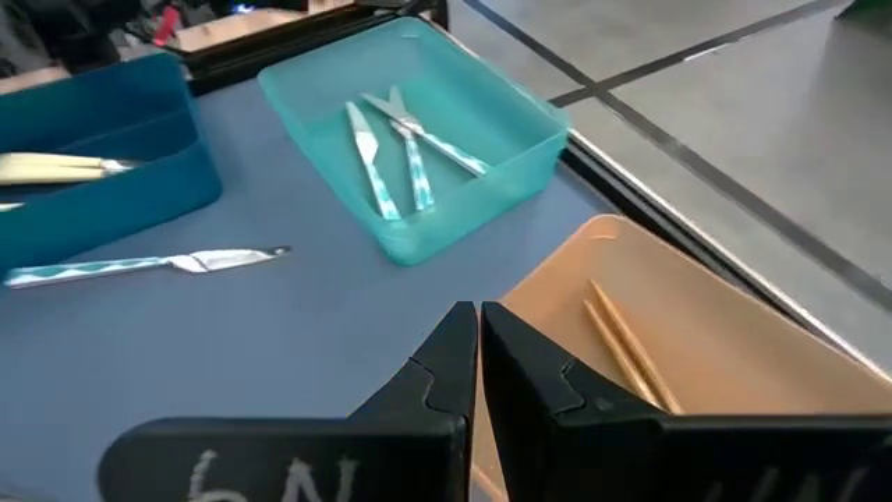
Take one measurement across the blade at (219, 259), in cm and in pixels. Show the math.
True span ~ 9.6 cm
Opposite edges: (173, 265), (288, 251)
Apparent span = sqrt((288 - 173)**2 + (265 - 251)**2) = 116 px
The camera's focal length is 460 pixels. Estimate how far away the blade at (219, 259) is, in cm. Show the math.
Depth = focal length * true span / apparent span = 460 * 9.6 / 116 = 38.1 cm
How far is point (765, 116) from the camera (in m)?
1.76
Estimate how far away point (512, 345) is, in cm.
8.3
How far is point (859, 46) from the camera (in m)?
2.01
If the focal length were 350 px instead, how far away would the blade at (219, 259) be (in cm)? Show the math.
Depth = focal length * true span / apparent span = 350 * 9.6 / 116 = 29.0 cm
